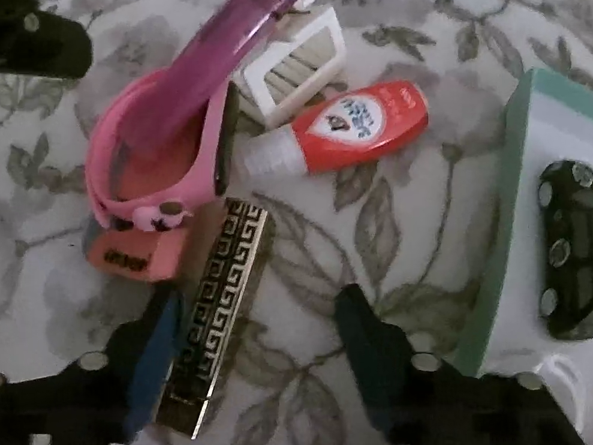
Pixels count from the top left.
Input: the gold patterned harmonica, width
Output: Approximately 1.4 cm.
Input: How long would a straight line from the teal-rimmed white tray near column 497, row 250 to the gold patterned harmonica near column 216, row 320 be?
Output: Approximately 9.7 cm.
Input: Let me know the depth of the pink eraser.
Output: Approximately 11.8 cm.
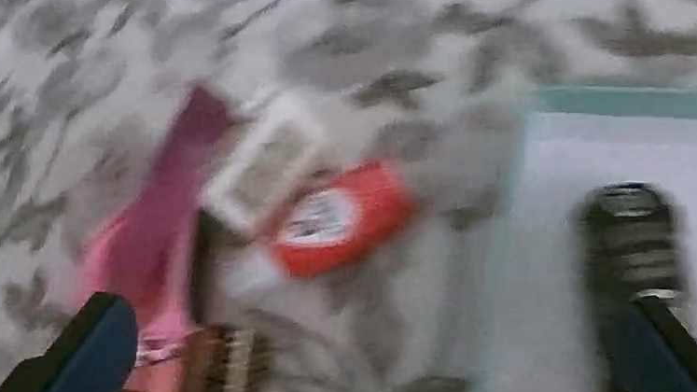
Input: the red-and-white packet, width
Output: Approximately 2.7 cm.
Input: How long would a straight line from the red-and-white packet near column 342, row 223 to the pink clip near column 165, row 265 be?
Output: Approximately 6.3 cm.
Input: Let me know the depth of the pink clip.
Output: Approximately 18.4 cm.
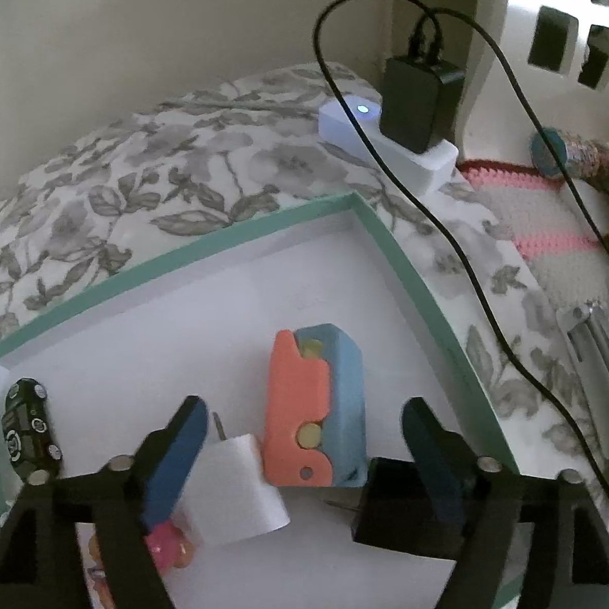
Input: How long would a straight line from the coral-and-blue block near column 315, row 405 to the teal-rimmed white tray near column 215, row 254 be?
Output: Approximately 10.5 cm.
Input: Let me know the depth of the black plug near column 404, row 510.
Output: Approximately 9.5 cm.
